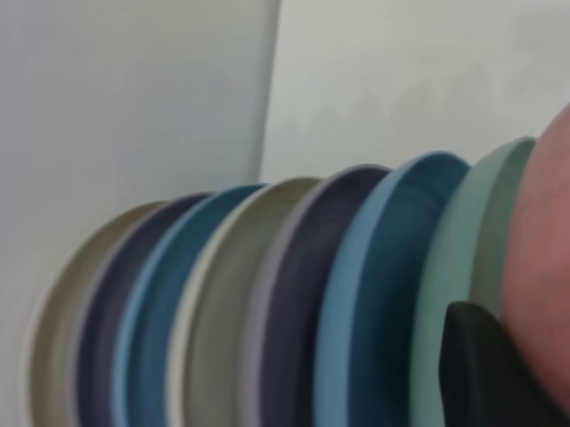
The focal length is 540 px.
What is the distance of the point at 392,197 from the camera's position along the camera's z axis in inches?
8.55

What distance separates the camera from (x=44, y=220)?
13.10 inches

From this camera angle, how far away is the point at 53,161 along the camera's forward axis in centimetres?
33.7

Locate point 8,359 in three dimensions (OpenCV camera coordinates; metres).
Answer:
(-0.162, 0.080, 0.315)

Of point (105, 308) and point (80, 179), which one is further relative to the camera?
point (80, 179)

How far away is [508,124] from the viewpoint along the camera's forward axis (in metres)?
0.369

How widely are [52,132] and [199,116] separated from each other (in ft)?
0.395

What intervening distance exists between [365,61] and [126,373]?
0.305 metres

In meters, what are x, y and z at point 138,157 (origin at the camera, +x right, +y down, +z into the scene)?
(-0.107, -0.044, 0.384)

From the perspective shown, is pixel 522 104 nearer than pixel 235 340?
No

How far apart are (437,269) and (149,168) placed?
0.852 feet

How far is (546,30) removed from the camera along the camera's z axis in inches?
14.28

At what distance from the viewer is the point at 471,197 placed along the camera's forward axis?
196mm

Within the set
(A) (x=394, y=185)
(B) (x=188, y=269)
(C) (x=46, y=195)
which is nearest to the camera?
(A) (x=394, y=185)

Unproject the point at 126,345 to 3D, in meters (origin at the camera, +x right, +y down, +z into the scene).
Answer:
(-0.072, 0.056, 0.241)

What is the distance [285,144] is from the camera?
467 mm

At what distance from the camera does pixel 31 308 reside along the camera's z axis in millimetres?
325

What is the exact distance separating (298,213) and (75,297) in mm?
147

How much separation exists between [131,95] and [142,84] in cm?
1.4

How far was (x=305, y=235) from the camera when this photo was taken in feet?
0.749

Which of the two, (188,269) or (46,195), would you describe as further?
(46,195)

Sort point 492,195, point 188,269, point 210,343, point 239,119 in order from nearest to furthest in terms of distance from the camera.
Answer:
point 492,195 → point 210,343 → point 188,269 → point 239,119

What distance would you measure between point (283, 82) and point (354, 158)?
102 mm
